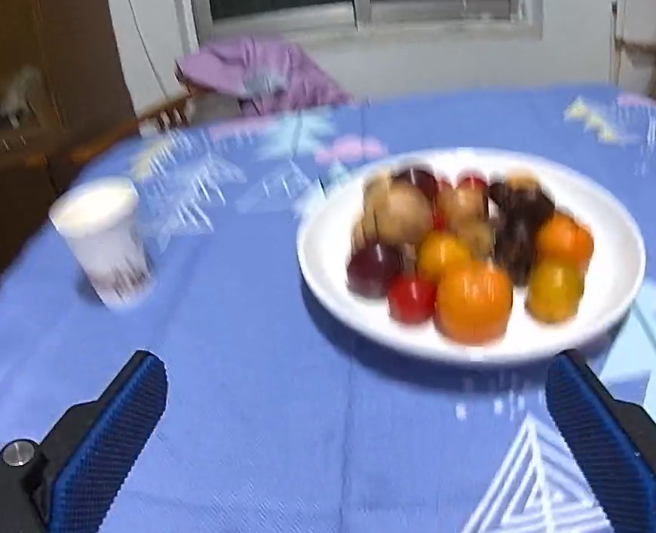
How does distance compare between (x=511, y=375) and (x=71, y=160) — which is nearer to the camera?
(x=511, y=375)

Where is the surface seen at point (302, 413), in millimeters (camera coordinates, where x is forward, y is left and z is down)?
(262, 15, 86)

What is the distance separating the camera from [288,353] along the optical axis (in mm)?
303

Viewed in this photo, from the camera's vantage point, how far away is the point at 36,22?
864 mm

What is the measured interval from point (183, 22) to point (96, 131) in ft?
1.535

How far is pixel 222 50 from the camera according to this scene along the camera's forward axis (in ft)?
3.654

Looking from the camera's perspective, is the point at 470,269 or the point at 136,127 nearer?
the point at 470,269

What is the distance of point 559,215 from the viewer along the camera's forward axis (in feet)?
1.006

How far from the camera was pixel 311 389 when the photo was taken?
277 mm

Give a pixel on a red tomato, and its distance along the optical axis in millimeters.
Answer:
(412,296), 285 millimeters

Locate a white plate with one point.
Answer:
(602, 302)

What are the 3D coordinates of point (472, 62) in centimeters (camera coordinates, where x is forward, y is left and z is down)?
(134.6, -46.5, -65.8)

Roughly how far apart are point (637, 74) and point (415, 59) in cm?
83.8

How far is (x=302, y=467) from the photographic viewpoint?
234 mm

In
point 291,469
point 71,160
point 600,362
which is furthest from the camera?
point 71,160

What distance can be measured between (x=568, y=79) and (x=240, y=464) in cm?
160.2

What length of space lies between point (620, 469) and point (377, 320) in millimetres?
231

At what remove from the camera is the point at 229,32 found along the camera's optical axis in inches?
55.81

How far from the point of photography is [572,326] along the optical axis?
0.269 m

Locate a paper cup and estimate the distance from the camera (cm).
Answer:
[106, 243], 32.2 cm
